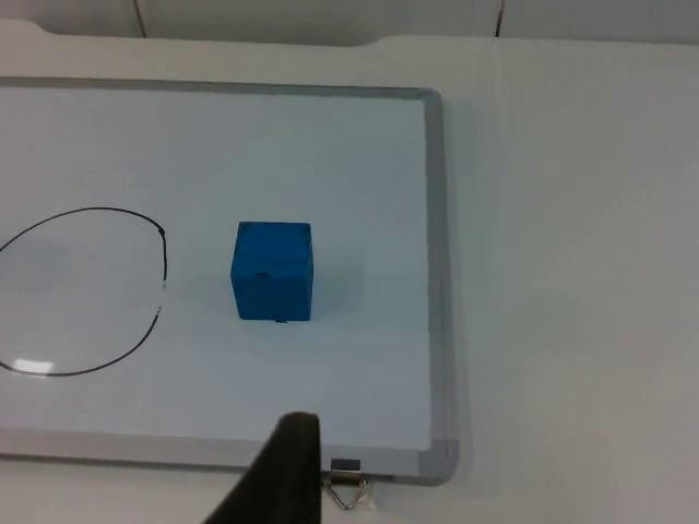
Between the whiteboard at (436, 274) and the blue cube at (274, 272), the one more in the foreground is the blue cube.
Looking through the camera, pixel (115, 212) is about 54cm away.
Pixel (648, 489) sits 39cm from the camera.
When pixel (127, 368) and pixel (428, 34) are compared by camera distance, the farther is pixel (428, 34).
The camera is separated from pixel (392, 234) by 52cm.
